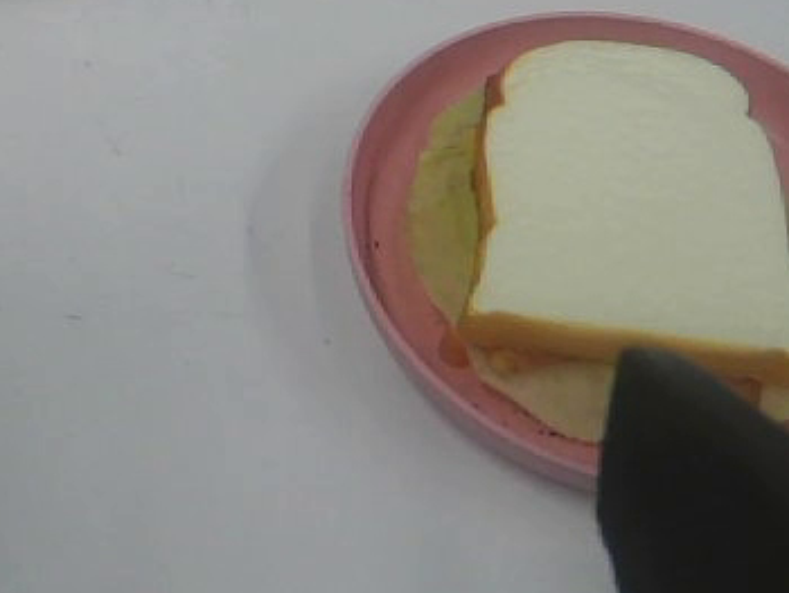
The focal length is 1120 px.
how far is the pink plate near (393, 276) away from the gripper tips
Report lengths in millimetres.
approx. 291 millimetres

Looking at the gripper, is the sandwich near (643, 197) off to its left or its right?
right

